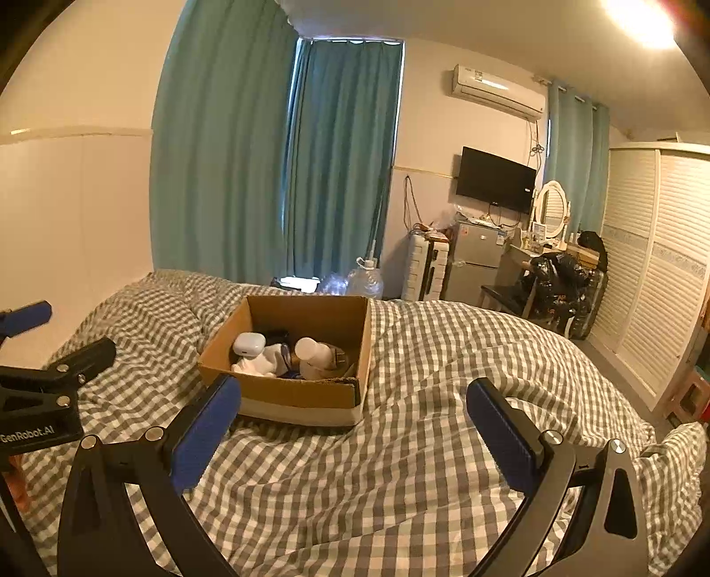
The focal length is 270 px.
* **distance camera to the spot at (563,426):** 28.0 cm.
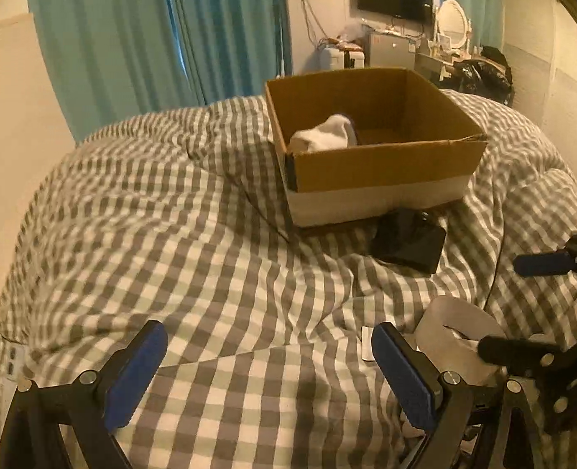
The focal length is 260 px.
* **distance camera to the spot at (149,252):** 16.7 cm.
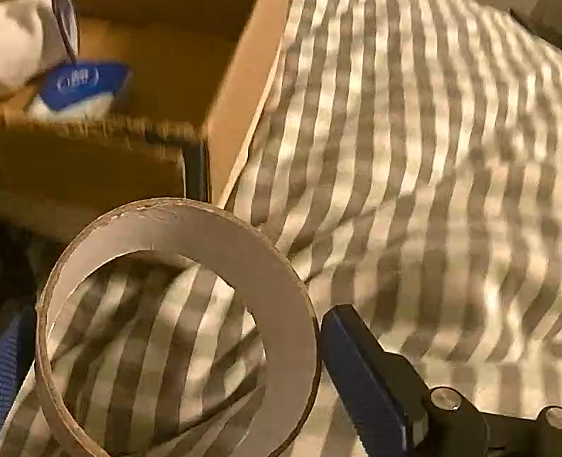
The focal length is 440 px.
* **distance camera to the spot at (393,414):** 7.8 cm.
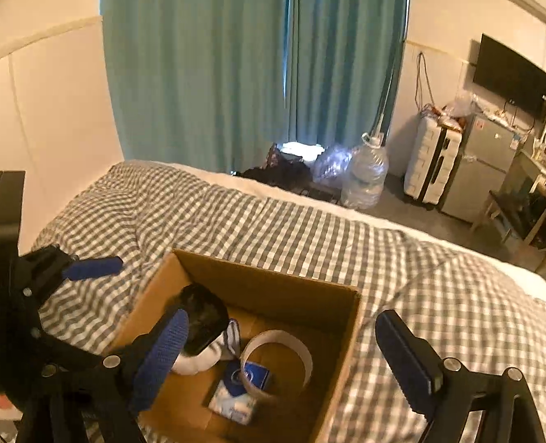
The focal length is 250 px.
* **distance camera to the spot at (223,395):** 23.7 cm.
